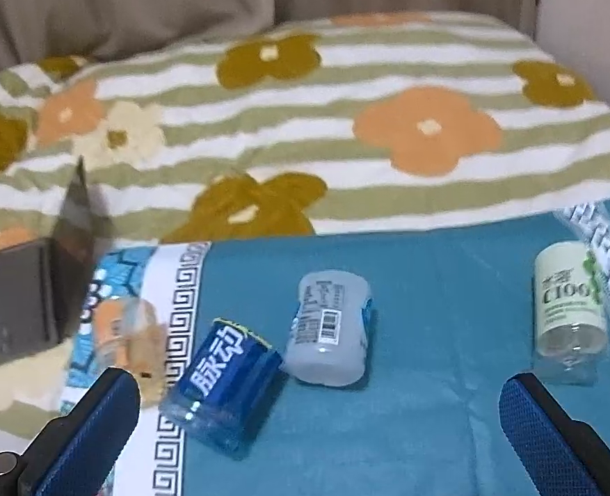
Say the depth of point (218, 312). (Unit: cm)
About 38.8 cm from the camera.

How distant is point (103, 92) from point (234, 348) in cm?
roughly 100.6 cm

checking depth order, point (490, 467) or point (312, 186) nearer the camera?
Pretty sure it's point (490, 467).

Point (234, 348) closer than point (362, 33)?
yes

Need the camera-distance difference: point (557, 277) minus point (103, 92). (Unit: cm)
My estimate is -71.4 cm.

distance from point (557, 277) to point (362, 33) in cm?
Around 95.1 cm.

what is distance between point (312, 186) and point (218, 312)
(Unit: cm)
I'd say 40.1 cm.

